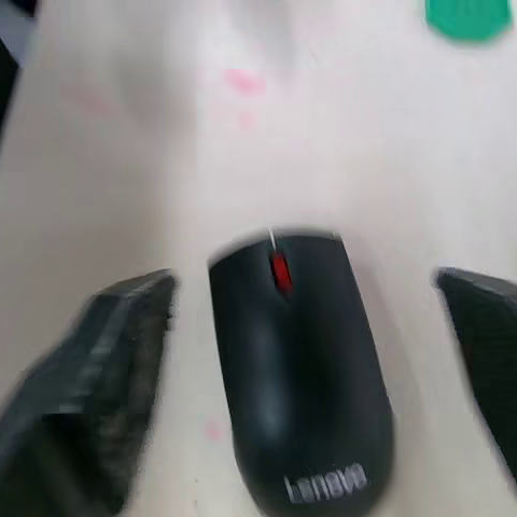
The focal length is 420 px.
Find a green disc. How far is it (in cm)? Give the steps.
Pixel: (467, 21)
Endpoints: (428, 20), (511, 20)
Span in the image = 511 - 428 = 83 px
Actual span: about 4.4 cm
Distance = focal length * actual span / span in the image = 420 * 4.4 / 83 = 22.3 cm
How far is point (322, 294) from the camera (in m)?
0.159
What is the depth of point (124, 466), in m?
0.067
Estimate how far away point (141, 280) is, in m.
0.091
